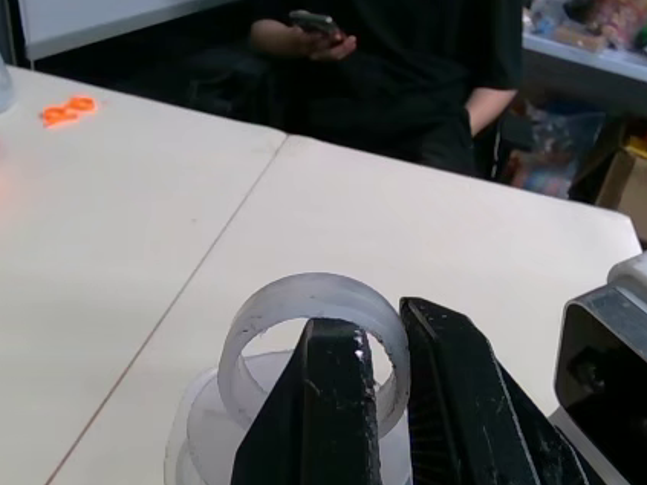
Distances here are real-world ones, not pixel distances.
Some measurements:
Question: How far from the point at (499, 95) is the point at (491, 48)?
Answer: Roughly 89 millimetres.

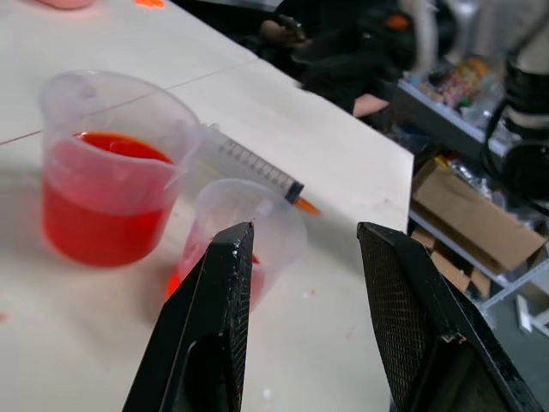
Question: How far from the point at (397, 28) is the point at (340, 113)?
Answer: Roughly 484 millimetres.

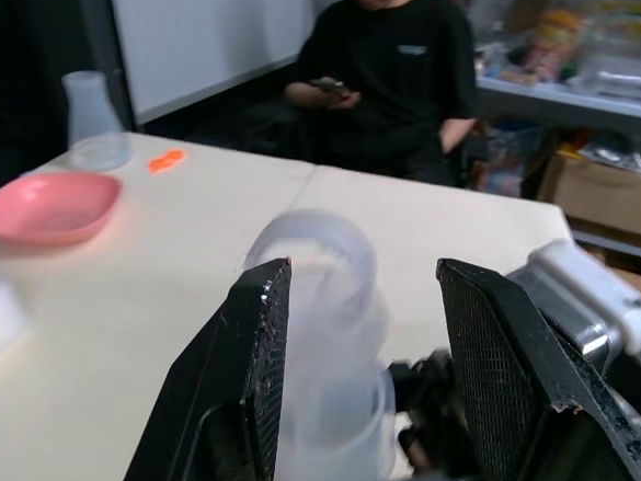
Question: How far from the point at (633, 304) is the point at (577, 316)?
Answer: Roughly 21 millimetres.

